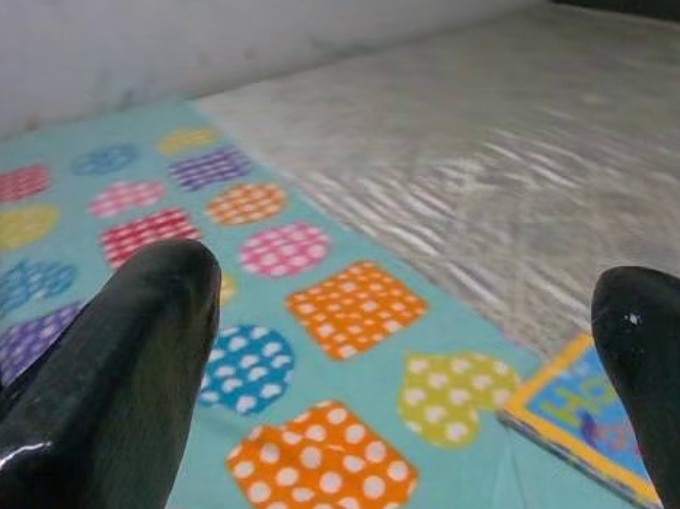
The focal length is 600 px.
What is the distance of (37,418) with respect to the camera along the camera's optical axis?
0.197ft

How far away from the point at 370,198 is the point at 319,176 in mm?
118

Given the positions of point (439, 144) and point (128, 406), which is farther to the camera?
point (439, 144)

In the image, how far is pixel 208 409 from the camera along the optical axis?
1.855ft

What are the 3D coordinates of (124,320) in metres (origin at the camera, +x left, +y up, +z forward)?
(0.026, -0.008, 0.074)

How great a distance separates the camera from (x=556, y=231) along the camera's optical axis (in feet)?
2.452

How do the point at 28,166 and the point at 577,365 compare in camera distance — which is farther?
the point at 28,166

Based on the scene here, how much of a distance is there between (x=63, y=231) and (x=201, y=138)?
0.339m

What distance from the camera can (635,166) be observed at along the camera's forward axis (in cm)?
86.9

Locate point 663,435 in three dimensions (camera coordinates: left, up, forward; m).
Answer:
(-0.044, -0.025, 0.080)

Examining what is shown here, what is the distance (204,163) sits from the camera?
1030 millimetres

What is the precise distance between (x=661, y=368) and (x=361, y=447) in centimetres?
45.5

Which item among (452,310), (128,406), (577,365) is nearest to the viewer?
(128,406)

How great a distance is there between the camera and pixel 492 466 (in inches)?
18.74

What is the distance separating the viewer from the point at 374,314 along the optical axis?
2.142ft

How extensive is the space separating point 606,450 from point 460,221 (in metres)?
0.386

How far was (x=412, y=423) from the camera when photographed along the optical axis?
0.522 metres

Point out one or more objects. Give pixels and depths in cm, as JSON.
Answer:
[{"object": "book", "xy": [596, 413], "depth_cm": 50.1}]
